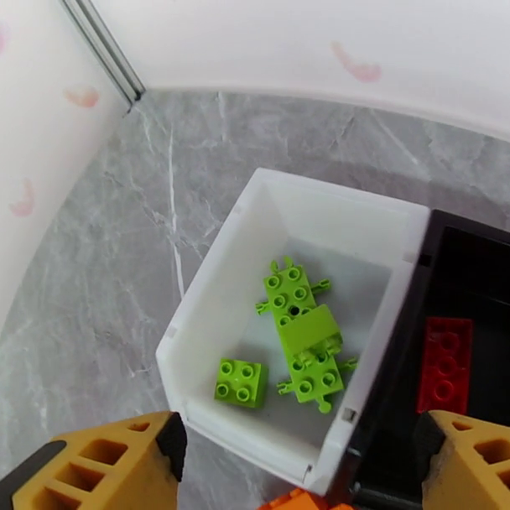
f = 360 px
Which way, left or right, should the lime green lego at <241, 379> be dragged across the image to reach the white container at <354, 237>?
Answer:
right
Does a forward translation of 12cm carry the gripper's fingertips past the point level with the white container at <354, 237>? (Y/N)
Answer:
N.
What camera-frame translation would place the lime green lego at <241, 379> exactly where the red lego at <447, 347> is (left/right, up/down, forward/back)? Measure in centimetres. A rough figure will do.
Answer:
right 14, up 3, back 3
